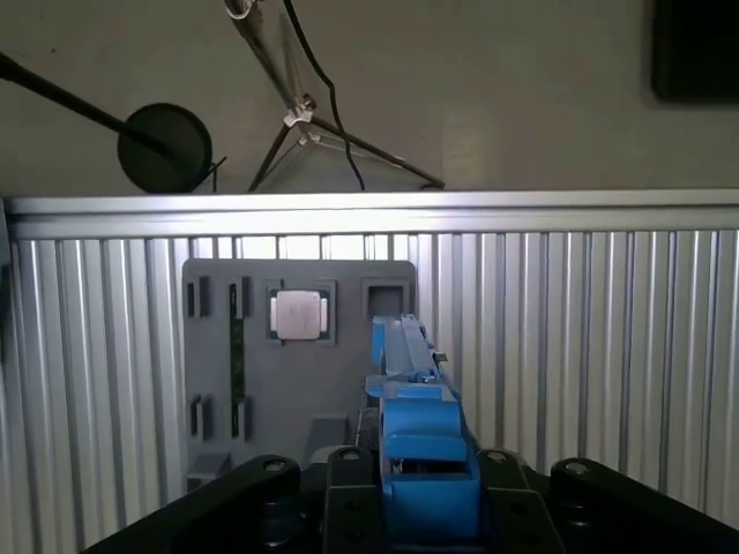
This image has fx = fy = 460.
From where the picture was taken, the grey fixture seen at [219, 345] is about 39.8 cm away.
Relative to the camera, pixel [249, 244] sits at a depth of 40.8 cm.
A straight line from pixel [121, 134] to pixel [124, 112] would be 21.9 cm long.
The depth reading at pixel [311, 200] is 40.3 cm.
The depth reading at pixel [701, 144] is 123.1 cm.
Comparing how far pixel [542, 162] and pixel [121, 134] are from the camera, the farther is pixel [542, 162].
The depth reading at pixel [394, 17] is 121.3 cm.
